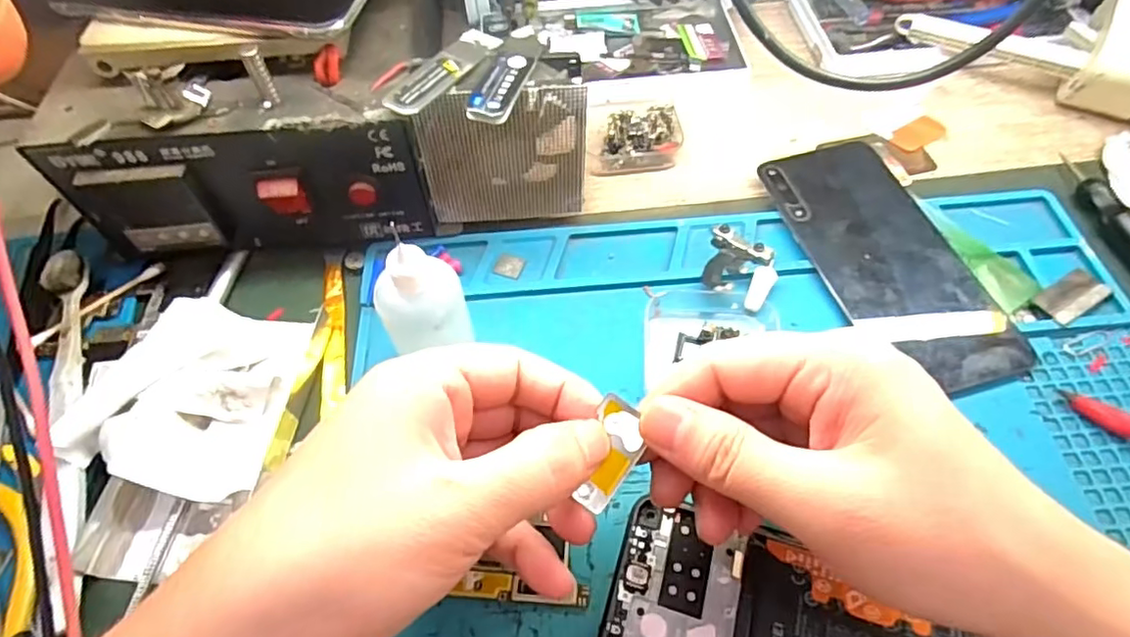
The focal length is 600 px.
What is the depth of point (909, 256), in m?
0.311
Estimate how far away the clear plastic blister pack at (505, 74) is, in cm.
26.7
